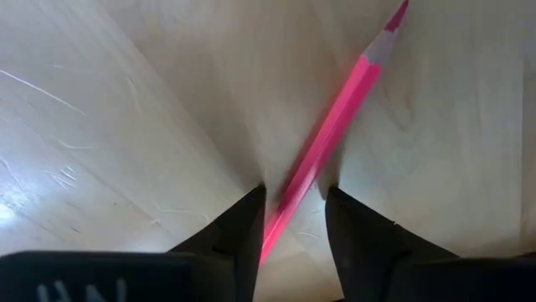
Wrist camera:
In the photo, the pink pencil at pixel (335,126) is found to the right of the gripper.
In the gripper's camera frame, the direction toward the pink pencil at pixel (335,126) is up.
